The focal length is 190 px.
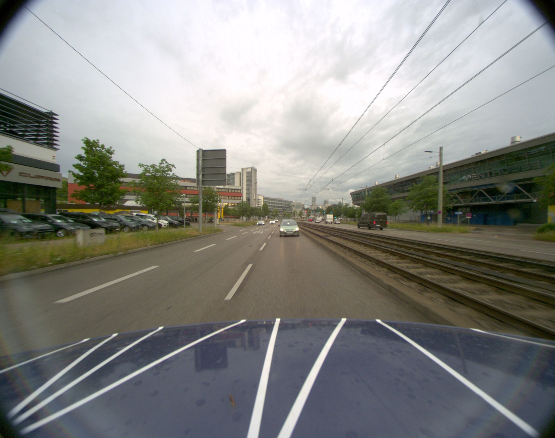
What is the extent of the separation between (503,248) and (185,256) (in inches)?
679

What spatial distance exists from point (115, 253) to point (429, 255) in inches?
555

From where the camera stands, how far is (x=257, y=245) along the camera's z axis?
1285 centimetres

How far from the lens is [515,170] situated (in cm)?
3650

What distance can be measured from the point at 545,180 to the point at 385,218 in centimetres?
1321

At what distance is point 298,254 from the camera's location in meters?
9.11

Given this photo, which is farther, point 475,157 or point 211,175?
point 475,157

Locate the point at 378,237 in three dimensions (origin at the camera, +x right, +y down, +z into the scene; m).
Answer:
(8.02, 1.32, 15.71)

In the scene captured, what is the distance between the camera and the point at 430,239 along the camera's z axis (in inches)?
591

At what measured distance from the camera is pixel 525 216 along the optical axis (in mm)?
37915

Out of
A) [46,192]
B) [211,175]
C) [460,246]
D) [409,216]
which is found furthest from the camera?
[409,216]

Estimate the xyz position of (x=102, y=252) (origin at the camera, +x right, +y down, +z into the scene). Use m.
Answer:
(-8.09, 1.43, 8.97)

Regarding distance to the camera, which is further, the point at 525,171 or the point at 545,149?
the point at 525,171

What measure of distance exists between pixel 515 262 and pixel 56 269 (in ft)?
52.4

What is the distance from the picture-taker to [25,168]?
2008 cm

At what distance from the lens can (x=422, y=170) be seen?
189ft

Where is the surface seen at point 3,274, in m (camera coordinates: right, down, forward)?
(-7.90, 1.54, 5.61)

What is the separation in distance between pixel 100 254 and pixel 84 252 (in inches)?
38.6

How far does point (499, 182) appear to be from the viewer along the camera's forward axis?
131 feet

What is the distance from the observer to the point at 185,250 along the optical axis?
435 inches

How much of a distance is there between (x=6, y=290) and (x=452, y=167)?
223 ft

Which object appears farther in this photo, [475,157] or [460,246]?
[475,157]

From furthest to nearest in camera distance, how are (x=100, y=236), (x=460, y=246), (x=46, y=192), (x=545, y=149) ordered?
(x=545, y=149) → (x=46, y=192) → (x=460, y=246) → (x=100, y=236)
